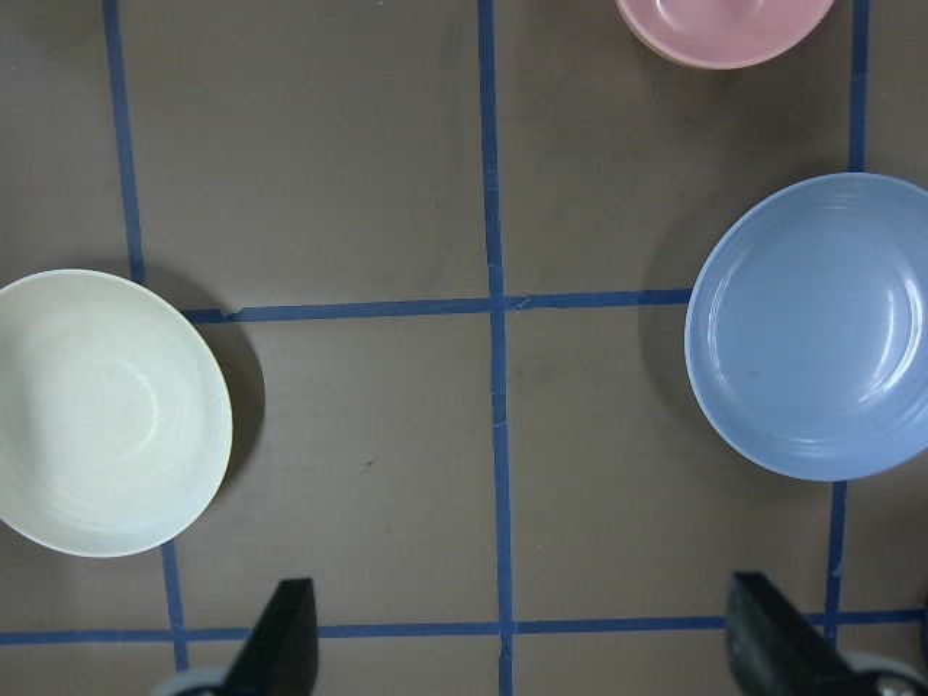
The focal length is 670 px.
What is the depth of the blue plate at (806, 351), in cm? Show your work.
Real size: about 19.5 cm
Edges: (806, 181), (806, 479)
Apparent size = 479 - 181 = 298 px
Distance from the camera = focal length * real size / apparent size = 670 * 19.5 / 298 = 43.8 cm
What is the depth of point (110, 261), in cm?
46.4
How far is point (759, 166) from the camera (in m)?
0.446
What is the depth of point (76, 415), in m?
0.475
